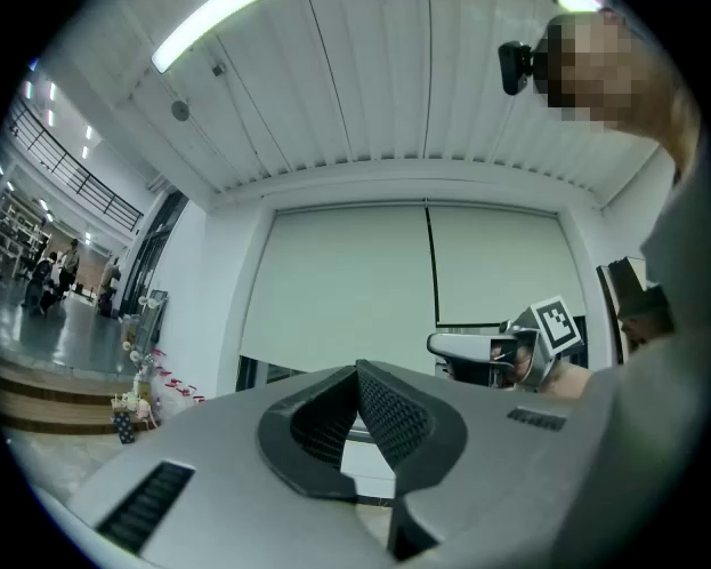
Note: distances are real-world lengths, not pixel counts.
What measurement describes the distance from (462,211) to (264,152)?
79.68 inches

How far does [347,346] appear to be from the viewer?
119.9 centimetres

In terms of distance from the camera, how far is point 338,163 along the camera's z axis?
148.8cm

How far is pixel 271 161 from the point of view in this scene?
1447 mm

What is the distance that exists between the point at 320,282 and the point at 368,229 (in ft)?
2.10

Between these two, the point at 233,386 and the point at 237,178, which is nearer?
the point at 233,386

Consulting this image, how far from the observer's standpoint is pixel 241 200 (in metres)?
1.76

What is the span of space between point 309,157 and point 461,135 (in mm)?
1398

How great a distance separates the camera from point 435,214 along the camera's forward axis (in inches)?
56.32

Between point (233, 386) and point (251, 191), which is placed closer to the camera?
point (233, 386)

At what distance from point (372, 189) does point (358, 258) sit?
707mm

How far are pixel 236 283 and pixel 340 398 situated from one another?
1661mm

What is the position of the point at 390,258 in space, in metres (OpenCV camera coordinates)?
(0.286, -0.207, 1.363)

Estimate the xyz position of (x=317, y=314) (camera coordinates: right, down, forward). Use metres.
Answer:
(-0.295, 0.238, 1.324)

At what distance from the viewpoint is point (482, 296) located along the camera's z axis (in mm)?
1139

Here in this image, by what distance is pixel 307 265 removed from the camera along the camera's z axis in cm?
149.7

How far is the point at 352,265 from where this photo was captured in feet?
4.63

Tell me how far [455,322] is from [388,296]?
526 millimetres

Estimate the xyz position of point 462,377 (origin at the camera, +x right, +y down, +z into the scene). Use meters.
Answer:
(0.138, 0.121, 0.187)

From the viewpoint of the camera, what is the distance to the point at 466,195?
137.2cm

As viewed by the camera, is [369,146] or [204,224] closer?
[369,146]
